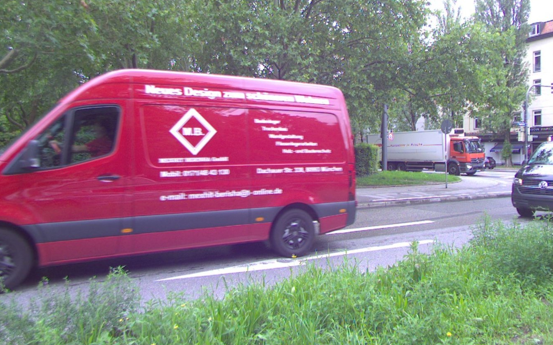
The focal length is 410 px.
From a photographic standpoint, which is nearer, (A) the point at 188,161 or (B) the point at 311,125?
(A) the point at 188,161

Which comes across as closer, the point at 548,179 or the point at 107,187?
the point at 107,187

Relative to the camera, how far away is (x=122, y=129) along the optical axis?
5.03 meters

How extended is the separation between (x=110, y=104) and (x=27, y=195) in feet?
4.39

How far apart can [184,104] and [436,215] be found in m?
7.28

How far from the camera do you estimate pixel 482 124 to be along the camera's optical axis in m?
64.1

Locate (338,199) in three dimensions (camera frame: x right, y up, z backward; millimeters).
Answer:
(959, -403, -6323)

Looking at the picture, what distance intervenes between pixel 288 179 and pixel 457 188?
12.6m

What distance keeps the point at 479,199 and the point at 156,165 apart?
11760mm

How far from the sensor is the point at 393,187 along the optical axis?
52.8 ft

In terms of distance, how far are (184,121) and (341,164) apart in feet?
8.28

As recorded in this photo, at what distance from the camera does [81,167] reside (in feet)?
15.7

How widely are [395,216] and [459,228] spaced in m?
1.82

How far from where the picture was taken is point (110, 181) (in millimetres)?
4851

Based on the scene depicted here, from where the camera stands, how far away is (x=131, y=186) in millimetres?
4964

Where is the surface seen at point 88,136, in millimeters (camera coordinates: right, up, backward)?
(-2211, 410, -4820)

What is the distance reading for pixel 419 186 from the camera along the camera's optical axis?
17142 millimetres

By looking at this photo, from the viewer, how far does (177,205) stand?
5.23m

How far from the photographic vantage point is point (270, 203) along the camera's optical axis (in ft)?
19.0

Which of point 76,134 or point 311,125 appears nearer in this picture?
point 76,134

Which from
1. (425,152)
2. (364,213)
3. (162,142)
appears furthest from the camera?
(425,152)

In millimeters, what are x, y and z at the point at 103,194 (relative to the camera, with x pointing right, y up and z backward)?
(-2035, -243, -4845)

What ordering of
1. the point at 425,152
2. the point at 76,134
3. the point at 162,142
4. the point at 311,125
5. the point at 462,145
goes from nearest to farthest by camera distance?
the point at 76,134 → the point at 162,142 → the point at 311,125 → the point at 462,145 → the point at 425,152
